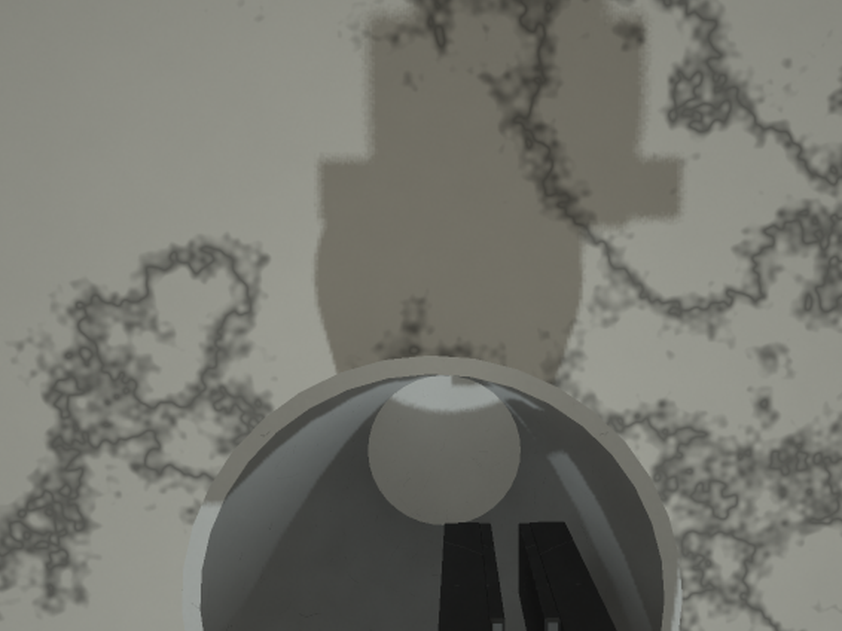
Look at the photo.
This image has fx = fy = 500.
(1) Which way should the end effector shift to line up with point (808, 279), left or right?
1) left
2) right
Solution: 2)
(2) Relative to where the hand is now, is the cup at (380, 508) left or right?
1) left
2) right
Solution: 1)
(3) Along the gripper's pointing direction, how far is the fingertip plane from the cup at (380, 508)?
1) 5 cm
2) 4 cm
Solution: 1)
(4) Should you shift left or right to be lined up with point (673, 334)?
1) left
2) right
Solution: 2)
